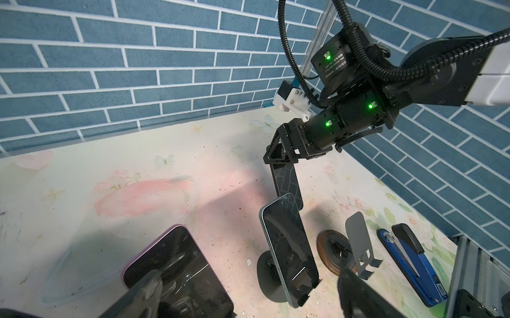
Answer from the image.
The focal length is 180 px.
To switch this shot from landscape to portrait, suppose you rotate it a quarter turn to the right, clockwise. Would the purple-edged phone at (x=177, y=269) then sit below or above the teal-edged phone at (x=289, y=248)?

Above

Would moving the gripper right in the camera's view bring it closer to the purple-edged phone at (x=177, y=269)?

No

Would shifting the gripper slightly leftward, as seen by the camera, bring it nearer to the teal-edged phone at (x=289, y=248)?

No

